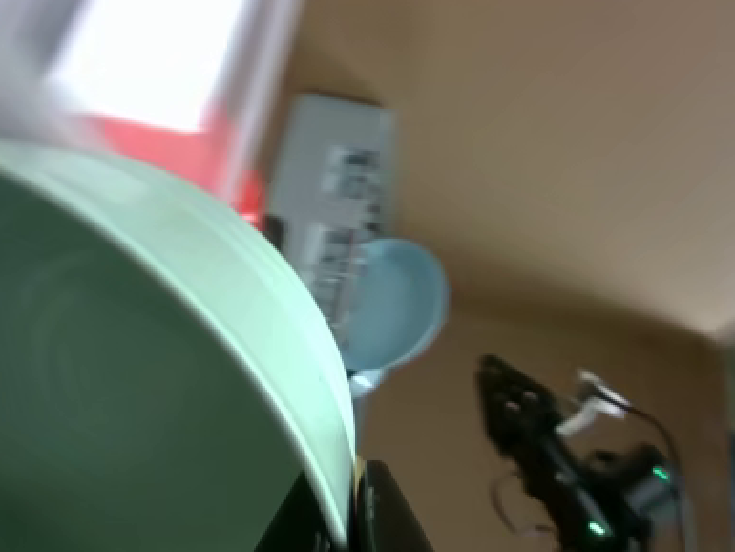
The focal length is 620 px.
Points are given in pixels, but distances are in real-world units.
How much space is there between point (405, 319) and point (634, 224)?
0.35m

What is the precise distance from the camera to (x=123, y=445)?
12.9 centimetres

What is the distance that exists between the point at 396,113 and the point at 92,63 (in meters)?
0.52

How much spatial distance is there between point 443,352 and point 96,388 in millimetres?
1129

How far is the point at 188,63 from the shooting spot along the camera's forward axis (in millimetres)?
219

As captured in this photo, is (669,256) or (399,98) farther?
(669,256)

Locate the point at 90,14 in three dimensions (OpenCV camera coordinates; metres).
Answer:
(-0.103, -0.098, 0.226)

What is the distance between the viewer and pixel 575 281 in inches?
40.83

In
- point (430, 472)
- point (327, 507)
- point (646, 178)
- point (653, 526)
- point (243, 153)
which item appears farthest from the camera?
point (430, 472)

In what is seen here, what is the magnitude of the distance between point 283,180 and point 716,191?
20.54 inches

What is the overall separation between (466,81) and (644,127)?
19.9cm

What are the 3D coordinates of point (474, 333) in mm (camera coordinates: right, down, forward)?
(211, 113, 1236)

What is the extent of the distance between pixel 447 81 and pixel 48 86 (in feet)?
1.62

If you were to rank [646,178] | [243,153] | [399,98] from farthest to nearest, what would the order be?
[646,178] > [399,98] > [243,153]

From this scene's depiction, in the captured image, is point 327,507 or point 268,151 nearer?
point 327,507

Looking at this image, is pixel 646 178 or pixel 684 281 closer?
pixel 646 178

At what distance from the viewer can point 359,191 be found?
62.3 cm

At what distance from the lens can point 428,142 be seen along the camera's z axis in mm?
748

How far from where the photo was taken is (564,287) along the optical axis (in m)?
1.07

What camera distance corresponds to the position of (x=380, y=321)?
790 millimetres

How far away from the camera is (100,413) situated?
127mm

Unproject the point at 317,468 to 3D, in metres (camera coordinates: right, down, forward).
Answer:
(-0.006, 0.022, 0.072)

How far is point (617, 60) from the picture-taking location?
0.59m
